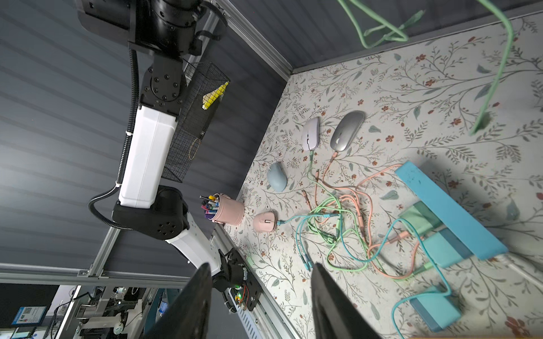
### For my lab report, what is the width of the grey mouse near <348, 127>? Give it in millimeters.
Roughly 56 millimeters.

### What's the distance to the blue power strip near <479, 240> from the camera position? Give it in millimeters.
It's roughly 250 millimeters from the lens.

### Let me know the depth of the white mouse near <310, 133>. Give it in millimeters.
It's about 608 millimeters away.

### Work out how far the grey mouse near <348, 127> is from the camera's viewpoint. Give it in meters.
It's roughly 0.501 meters from the lens.

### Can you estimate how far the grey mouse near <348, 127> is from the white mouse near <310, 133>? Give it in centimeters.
13.0 centimeters

